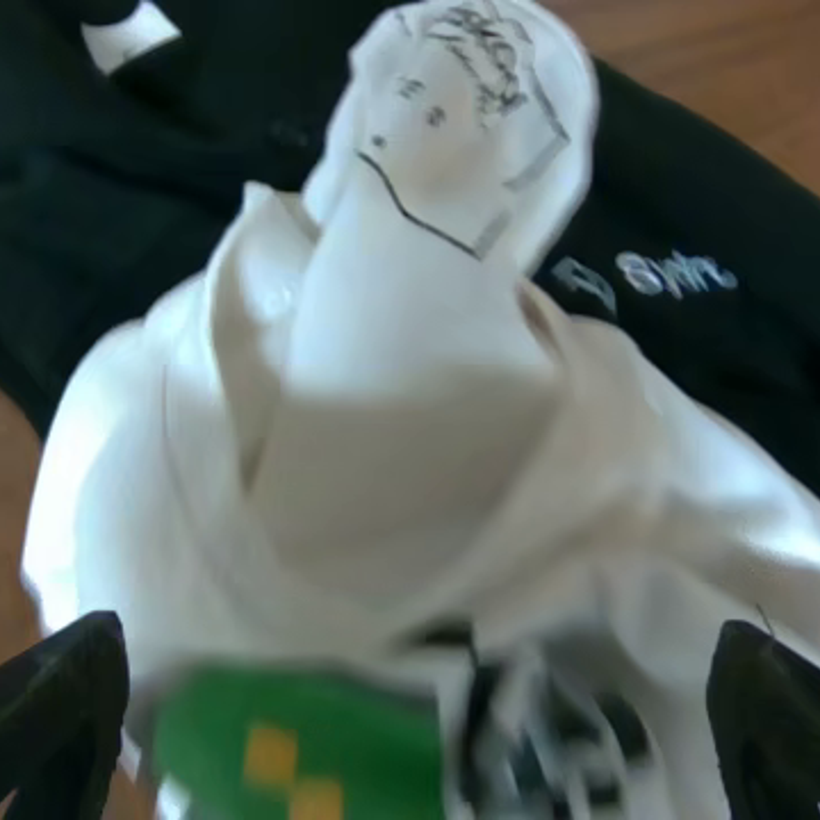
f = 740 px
(1) Project the fingertip-to-white cloth near column 367, row 452 vector onto the approach axis: how long is it? Give it in centimetres. Answer in JSON.
Solution: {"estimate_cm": 4}
(2) In this wrist-cam shot, should you move up or down to point straight at the white cloth near column 367, row 452? Answer in JSON.
Solution: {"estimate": "up"}
